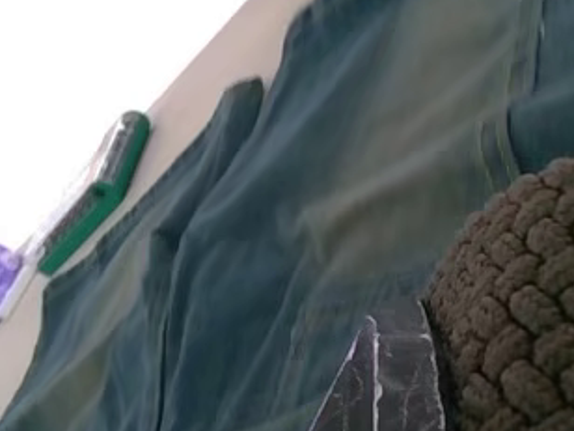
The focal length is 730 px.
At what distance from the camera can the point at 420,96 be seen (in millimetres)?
285

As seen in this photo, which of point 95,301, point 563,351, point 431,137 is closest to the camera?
point 563,351

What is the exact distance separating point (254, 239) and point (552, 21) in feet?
0.505

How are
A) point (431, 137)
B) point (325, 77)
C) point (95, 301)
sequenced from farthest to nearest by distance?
1. point (95, 301)
2. point (325, 77)
3. point (431, 137)

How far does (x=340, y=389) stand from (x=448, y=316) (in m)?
0.015

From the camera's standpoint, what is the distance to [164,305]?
0.354 m

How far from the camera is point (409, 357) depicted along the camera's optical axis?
2.81 inches

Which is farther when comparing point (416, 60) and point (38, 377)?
point (38, 377)

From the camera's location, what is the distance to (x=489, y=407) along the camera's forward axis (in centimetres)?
6.5

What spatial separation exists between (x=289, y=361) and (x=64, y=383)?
22.4 centimetres

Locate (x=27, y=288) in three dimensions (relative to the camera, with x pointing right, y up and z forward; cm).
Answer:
(-26.7, -7.7, 80.4)

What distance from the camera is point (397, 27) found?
0.344m

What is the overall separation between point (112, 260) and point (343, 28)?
253mm

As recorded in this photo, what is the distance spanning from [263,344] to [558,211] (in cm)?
21.1

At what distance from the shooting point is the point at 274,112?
1.377 feet

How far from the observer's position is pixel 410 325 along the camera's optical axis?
77mm

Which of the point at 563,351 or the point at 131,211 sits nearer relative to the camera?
the point at 563,351

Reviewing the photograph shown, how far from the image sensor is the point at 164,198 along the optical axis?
0.523 m

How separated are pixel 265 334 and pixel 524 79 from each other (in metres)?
0.130

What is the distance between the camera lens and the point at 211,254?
34.3 centimetres

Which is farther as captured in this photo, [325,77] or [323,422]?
[325,77]

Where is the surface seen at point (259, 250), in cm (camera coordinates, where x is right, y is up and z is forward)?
(-1.1, -1.5, 31.4)

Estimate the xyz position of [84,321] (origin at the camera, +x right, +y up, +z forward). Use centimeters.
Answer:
(-13.7, -7.3, 52.5)
